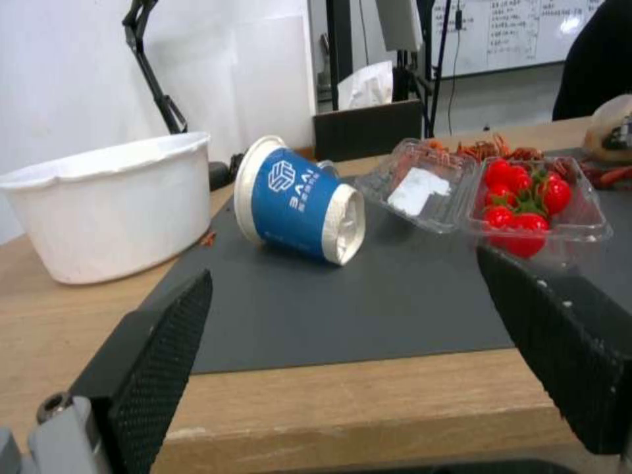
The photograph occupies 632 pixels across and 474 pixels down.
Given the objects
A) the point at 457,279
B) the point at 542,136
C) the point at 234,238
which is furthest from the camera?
the point at 542,136

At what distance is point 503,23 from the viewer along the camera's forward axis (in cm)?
234.3

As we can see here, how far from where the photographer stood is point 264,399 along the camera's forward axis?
19.0 cm

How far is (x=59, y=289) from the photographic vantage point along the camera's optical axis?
13.80 inches

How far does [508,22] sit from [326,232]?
9.114 feet

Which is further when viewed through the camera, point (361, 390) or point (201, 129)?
point (201, 129)

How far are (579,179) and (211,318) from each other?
0.370 meters

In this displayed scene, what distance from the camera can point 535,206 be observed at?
313mm

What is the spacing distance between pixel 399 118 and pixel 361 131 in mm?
84

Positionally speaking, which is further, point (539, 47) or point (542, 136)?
point (539, 47)

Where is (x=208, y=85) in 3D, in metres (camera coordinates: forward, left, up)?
(0.751, 0.251, 0.278)

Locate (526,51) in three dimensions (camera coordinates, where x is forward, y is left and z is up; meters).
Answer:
(2.408, -1.609, 1.093)

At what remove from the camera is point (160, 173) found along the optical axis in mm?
330

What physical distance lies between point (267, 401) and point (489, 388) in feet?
0.406

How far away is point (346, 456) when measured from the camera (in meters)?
0.171

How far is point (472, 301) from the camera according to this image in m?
0.236

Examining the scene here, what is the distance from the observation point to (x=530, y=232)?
24.5 centimetres

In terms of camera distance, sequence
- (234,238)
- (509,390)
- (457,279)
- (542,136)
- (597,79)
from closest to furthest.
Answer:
1. (509,390)
2. (457,279)
3. (234,238)
4. (542,136)
5. (597,79)

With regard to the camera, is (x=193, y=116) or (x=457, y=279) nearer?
(x=457, y=279)

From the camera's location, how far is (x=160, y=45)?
728 mm

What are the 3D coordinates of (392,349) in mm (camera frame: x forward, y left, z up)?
(207, -50, -52)

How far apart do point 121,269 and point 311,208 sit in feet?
0.701

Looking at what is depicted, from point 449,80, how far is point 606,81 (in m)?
1.189
